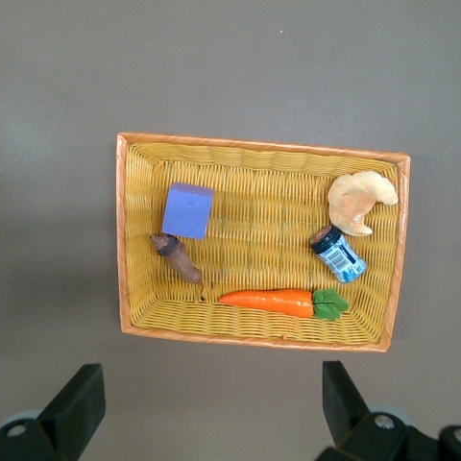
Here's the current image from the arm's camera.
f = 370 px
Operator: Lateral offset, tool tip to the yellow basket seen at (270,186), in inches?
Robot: Maybe 2.4 inches right.
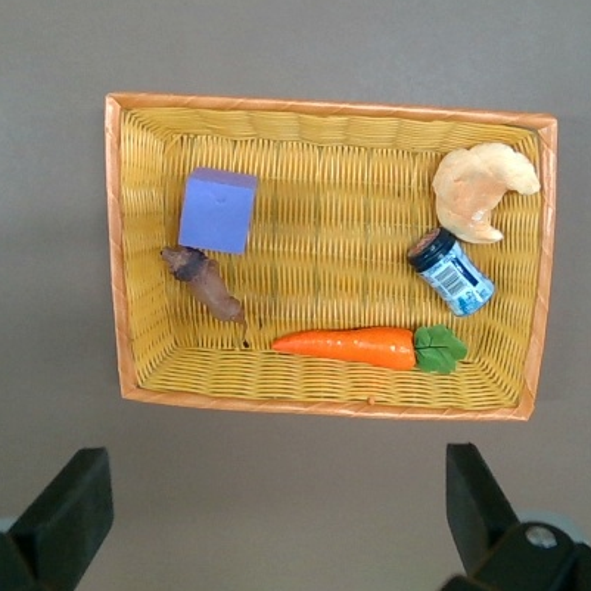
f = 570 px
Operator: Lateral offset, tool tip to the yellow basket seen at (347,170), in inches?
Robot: Maybe 1.7 inches right.
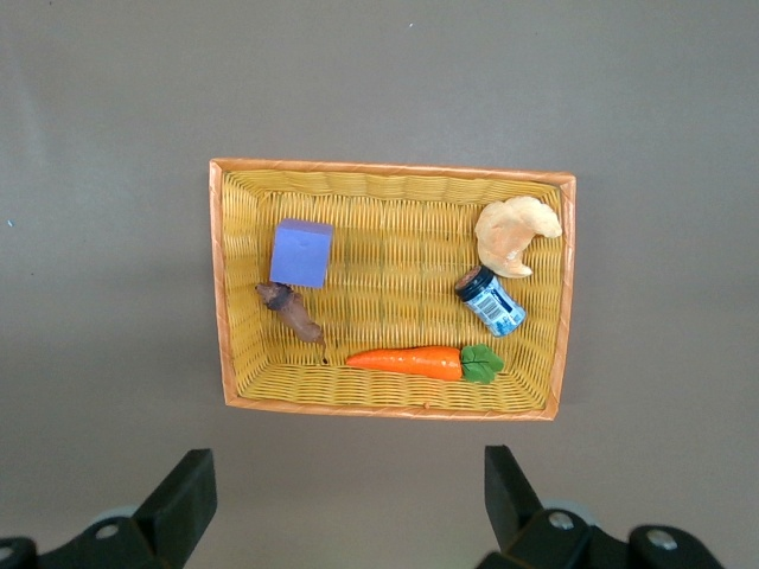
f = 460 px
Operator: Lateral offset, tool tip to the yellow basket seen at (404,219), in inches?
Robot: Maybe 1.7 inches right.
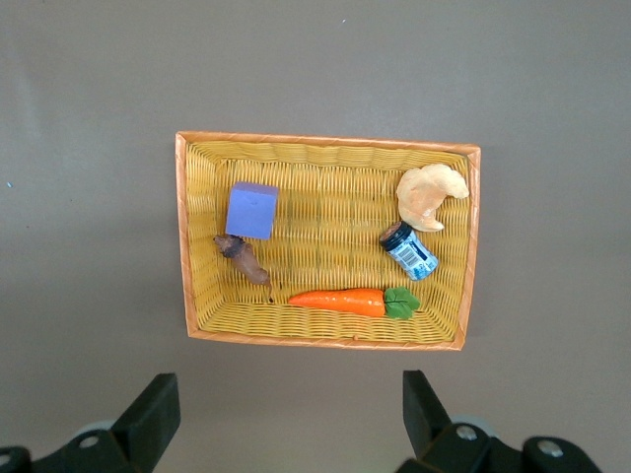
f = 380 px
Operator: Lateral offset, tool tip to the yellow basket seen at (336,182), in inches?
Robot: Maybe 1.7 inches right.
